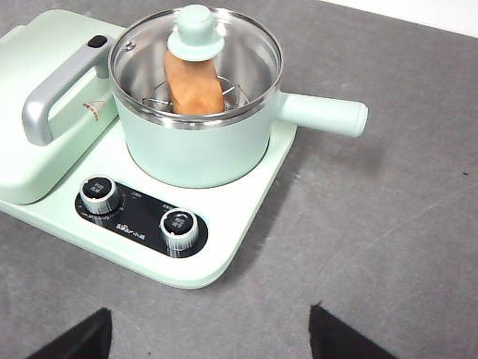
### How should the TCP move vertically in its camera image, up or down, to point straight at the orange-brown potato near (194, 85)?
up

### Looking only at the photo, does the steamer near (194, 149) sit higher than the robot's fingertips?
yes

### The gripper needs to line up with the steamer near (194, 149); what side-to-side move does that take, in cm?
left by 1.4 centimetres

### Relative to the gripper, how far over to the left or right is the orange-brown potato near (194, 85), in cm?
left by 1.4 centimetres

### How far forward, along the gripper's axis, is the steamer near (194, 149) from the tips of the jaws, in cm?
25.3 centimetres

